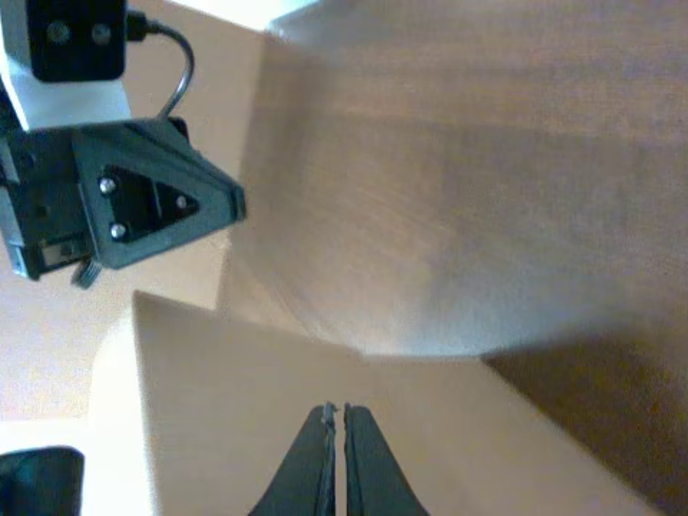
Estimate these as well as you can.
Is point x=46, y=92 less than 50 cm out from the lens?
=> yes
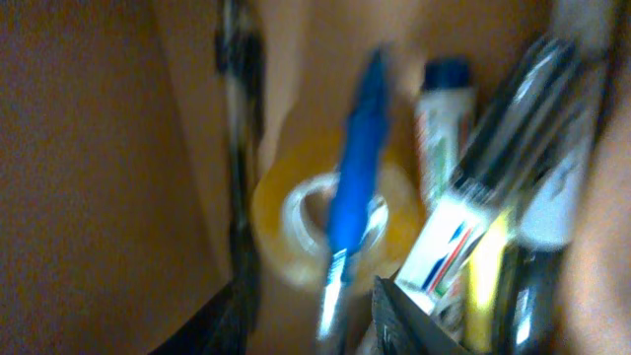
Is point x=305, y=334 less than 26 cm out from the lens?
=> yes
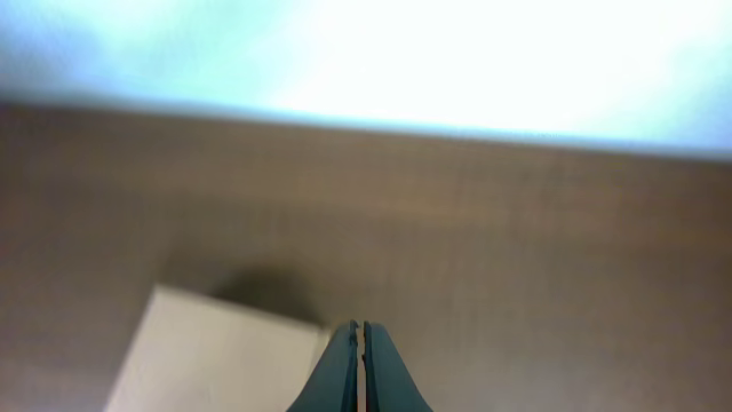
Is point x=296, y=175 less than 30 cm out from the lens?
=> no
